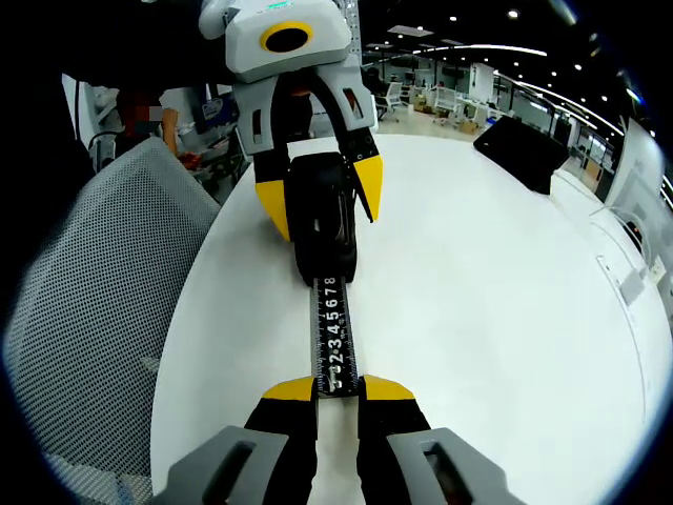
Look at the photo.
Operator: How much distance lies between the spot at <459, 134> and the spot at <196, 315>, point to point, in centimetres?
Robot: 379cm
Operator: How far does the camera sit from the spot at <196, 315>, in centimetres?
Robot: 17cm
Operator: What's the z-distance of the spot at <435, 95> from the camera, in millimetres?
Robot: 2873mm
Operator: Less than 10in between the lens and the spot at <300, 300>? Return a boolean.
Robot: true
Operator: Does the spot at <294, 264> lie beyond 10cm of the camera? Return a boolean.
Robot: true
